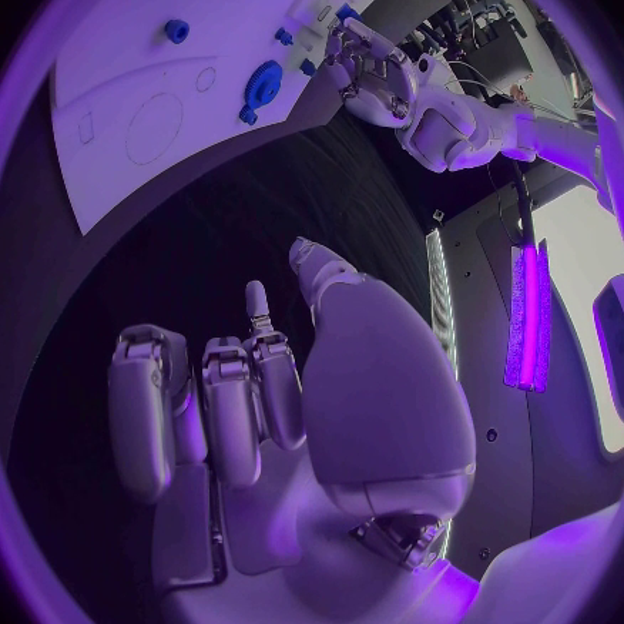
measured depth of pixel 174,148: 157 mm
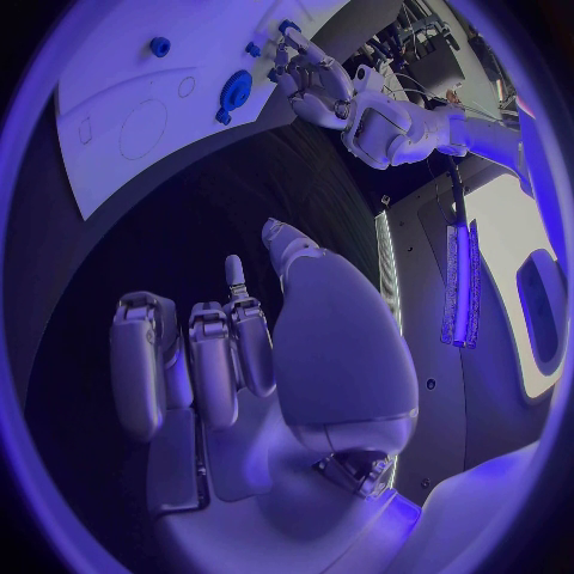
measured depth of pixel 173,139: 161 mm
